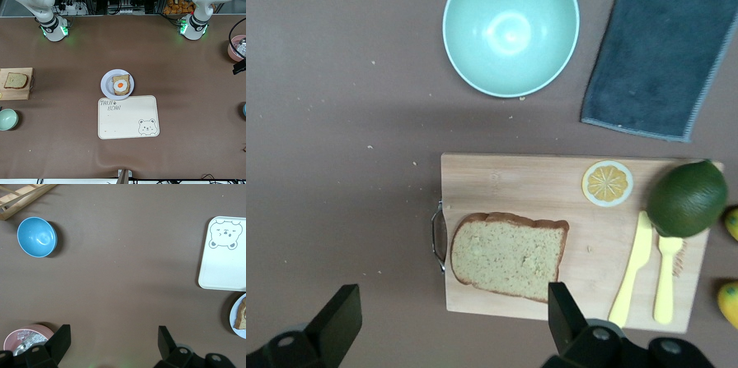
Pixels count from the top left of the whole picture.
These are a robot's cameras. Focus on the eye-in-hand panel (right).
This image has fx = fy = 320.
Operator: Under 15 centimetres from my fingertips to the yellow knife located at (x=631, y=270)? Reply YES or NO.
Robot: NO
